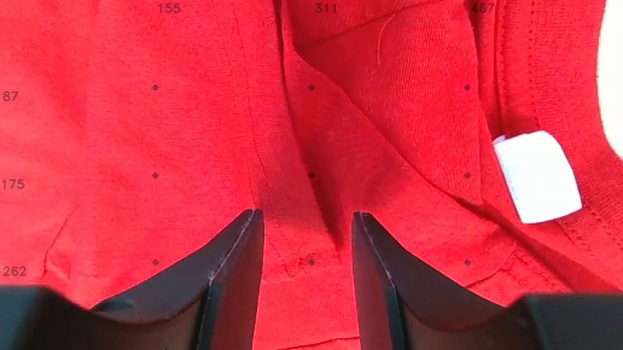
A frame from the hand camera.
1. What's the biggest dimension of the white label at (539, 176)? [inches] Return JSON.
{"answer_in": 1.0}
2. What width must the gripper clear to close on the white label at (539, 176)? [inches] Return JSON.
{"answer_in": 0.7}
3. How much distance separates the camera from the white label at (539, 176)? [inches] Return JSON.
{"answer_in": 5.3}
